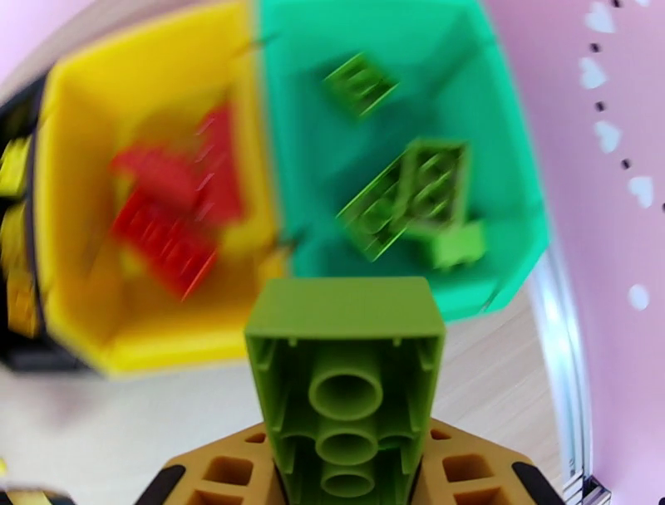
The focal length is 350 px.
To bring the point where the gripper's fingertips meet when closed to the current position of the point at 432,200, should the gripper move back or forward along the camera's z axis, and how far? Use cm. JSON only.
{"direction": "forward", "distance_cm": 8.6}

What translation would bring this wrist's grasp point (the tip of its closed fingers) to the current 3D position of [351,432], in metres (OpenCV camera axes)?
(-0.001, -0.018, -0.032)

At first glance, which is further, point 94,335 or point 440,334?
point 94,335

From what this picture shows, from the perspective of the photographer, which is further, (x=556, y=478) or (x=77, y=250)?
(x=556, y=478)

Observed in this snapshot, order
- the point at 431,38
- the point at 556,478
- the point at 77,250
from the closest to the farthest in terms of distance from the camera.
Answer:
1. the point at 77,250
2. the point at 431,38
3. the point at 556,478

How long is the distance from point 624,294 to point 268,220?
0.927 feet

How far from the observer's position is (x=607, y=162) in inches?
7.50

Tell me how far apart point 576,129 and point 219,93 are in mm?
260

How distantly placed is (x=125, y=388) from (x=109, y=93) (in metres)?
0.196

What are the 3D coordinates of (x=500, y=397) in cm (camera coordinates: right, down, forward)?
(11.9, 10.2, 22.9)

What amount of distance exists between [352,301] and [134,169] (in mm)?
164

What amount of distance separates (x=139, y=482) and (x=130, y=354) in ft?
0.469

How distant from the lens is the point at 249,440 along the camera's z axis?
0.249 ft

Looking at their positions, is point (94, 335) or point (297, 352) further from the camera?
point (94, 335)

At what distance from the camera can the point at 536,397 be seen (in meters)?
0.233

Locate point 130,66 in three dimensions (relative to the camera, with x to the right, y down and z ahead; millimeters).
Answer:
(-115, -106, 138)

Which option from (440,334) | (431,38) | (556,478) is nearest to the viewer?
(440,334)

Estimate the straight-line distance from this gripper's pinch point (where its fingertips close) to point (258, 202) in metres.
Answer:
0.088

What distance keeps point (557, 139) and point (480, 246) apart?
0.465 ft

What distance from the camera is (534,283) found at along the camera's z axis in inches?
9.07

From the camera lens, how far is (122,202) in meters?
0.189

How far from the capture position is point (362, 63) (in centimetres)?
18.5

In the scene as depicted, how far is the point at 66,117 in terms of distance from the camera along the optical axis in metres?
0.125

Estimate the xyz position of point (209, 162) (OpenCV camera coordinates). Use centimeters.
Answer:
(-7.0, -5.2, 16.9)

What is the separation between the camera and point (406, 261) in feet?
0.694

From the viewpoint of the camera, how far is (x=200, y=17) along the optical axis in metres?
0.122

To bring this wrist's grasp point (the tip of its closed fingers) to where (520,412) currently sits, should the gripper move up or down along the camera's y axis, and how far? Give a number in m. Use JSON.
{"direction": "down", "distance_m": 0.071}
